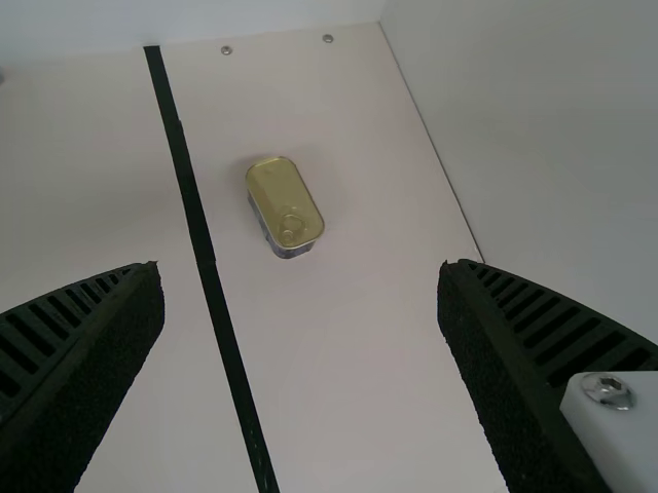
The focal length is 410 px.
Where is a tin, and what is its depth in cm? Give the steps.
Position in the image: (285, 205)
Edges: (258, 218), (308, 193)
Apparent size = sqrt((308 - 258)**2 + (218 - 193)**2) = 56 px
Actual size ~ 5.9 cm
Distance = focal length * actual size / apparent size = 410 * 5.9 / 56 = 43.2 cm
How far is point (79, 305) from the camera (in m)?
0.09
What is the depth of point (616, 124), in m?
0.31
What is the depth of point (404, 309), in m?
0.45
